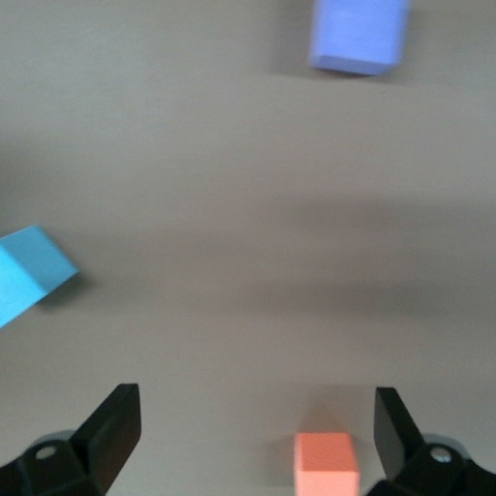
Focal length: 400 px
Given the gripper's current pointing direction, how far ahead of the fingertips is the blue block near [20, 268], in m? roughly 0.184 metres
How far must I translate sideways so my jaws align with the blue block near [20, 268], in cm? 21.8 centimetres left
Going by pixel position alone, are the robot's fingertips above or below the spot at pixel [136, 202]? below
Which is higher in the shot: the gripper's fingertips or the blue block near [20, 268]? the blue block near [20, 268]
